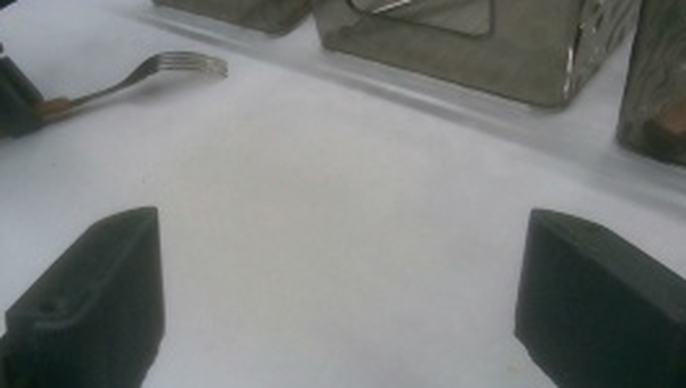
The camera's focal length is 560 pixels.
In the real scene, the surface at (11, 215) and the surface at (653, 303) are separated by 11.7in, point to point.
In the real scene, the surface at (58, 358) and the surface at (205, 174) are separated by 8.8in, point to point.
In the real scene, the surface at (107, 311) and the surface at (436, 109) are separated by 9.3in, point to point.
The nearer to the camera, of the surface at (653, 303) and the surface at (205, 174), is the surface at (653, 303).
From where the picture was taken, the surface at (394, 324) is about 8.0in away.
